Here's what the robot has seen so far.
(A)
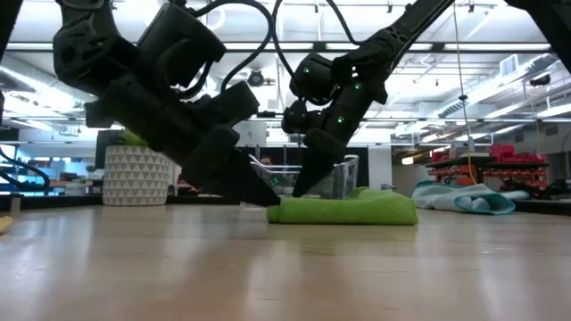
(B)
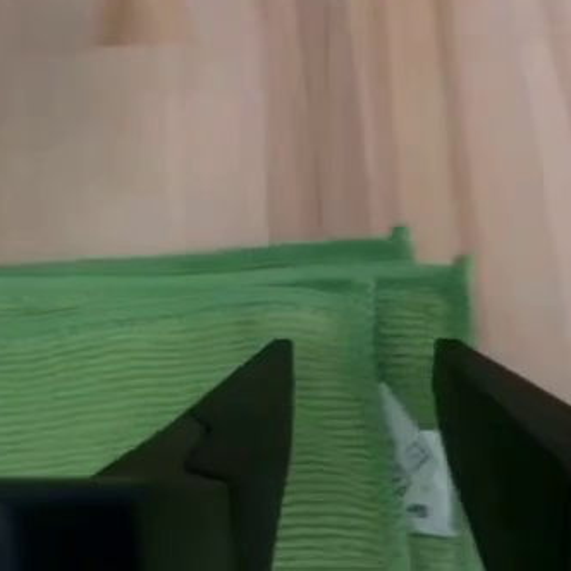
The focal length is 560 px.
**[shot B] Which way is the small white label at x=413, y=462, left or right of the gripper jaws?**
Right.

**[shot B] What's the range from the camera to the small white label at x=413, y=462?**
0.129 m.

